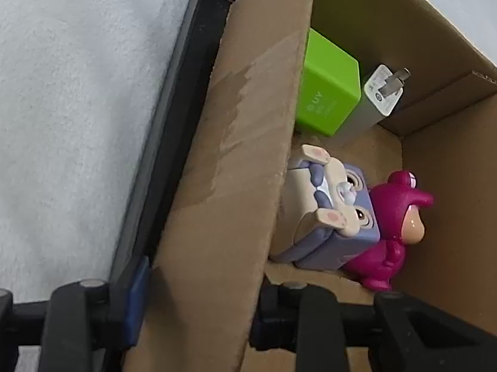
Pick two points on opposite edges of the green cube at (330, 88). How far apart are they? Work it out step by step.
True size ~ 4.6 cm
Opposite edges: (323, 135), (337, 46)
Size in the image = sqrt((337 - 323)**2 + (135 - 46)**2) = 90 px
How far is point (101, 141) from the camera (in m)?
0.213
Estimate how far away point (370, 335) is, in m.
0.091
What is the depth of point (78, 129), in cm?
20.9
